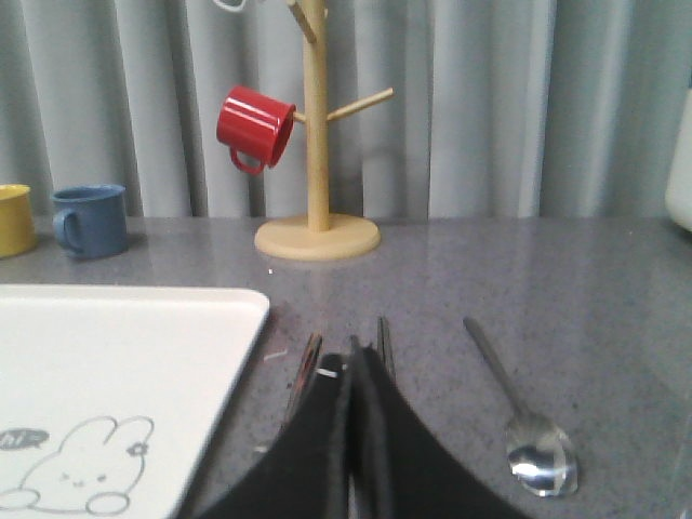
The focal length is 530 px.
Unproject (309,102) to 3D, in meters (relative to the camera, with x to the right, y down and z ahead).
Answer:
(-0.036, -0.157, 0.578)

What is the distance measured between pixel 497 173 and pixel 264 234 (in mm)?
318

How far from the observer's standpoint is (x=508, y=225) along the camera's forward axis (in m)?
0.691

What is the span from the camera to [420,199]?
0.719 meters

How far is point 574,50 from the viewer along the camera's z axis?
65.0 centimetres

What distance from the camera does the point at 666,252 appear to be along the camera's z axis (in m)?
0.583

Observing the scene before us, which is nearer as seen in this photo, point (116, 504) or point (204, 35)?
point (116, 504)

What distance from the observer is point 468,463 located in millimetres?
280

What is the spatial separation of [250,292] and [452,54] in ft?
1.266

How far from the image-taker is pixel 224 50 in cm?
68.0

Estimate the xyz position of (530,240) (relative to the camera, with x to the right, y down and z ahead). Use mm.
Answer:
(222, -7, 631)

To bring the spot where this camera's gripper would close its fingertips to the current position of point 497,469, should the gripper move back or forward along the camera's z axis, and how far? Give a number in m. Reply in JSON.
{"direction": "forward", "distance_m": 0.158}

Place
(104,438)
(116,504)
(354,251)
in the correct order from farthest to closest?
(354,251) > (104,438) > (116,504)

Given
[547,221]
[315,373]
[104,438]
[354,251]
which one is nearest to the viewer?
[104,438]

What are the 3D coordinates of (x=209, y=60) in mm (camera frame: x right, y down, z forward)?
(-168, -236, 675)

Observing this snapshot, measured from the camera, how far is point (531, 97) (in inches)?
25.89

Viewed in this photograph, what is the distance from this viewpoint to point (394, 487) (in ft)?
0.218

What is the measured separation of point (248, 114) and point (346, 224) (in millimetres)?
179

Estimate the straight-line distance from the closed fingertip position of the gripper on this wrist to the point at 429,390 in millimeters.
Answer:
238

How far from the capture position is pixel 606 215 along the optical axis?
711 millimetres

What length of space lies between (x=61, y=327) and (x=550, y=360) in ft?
1.228

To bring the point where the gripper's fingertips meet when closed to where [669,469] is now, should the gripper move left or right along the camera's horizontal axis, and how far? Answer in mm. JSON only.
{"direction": "right", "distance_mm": 163}

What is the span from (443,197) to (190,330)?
0.403m

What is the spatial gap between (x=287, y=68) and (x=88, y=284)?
35.3cm

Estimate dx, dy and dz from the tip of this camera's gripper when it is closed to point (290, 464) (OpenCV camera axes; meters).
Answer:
(-0.010, -0.002, -0.044)

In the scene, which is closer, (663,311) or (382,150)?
(663,311)

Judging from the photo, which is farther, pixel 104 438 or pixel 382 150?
pixel 382 150
